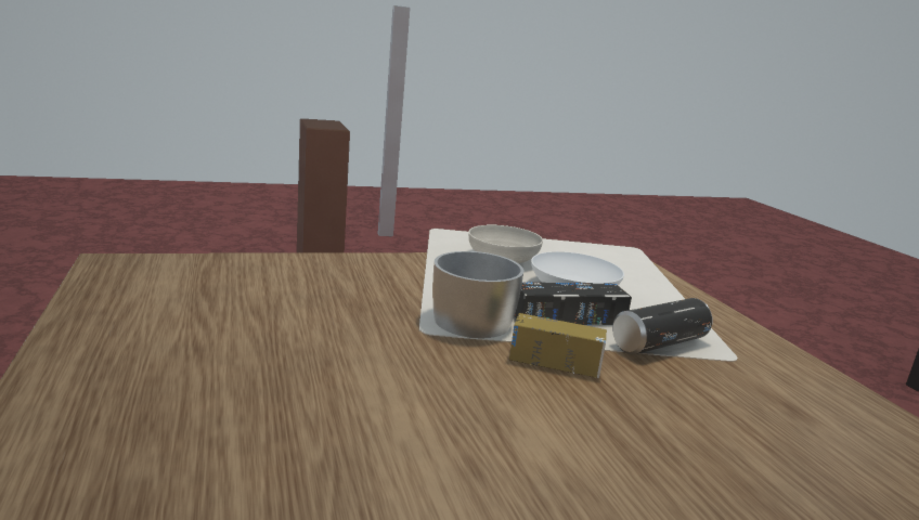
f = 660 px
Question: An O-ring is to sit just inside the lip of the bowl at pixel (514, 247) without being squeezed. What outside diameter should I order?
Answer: Approximately 0.119 metres.

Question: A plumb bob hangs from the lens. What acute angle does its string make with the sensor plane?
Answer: Approximately 18°.

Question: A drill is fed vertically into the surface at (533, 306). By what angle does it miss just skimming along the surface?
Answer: Approximately 0°.

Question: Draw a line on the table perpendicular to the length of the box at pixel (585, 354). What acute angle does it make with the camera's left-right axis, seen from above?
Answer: Approximately 78°.

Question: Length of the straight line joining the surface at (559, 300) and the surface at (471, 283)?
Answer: Approximately 0.143 metres.

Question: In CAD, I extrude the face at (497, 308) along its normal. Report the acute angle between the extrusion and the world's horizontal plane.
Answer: Approximately 4°.

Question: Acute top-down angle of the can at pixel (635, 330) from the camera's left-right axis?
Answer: Approximately 33°.

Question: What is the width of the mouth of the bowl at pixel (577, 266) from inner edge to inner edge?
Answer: Approximately 0.134 metres.

